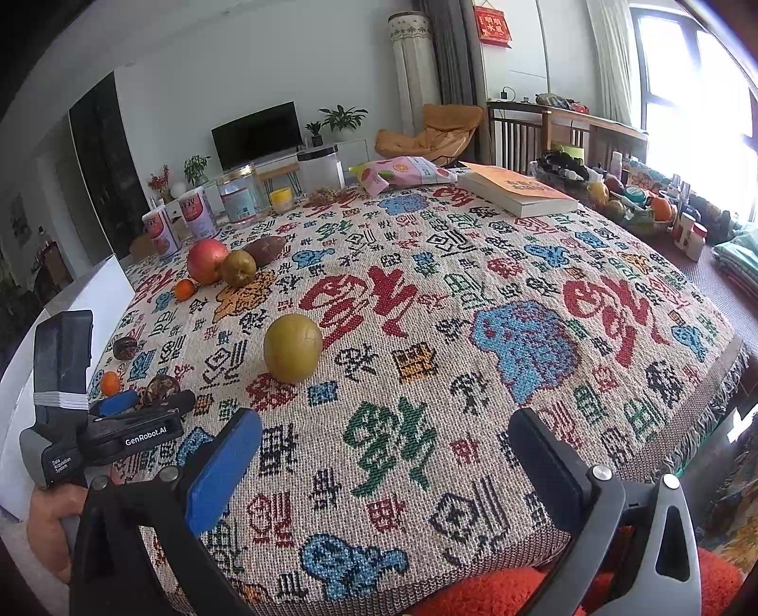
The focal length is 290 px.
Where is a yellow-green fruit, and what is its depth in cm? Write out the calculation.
Position in the image: (293, 343)
Opposite edges: (293, 313), (293, 383)
Size in the image = 383 - 313 = 70 px
Physical size ~ 5.3 cm
Distance from the camera = focal length * physical size / size in the image = 290 * 5.3 / 70 = 22.0 cm
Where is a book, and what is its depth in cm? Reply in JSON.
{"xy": [522, 195], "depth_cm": 38.8}
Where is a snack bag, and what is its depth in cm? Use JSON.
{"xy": [374, 176], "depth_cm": 51.4}
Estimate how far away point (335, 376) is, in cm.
22.7
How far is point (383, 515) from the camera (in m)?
0.14
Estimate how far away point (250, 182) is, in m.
0.50
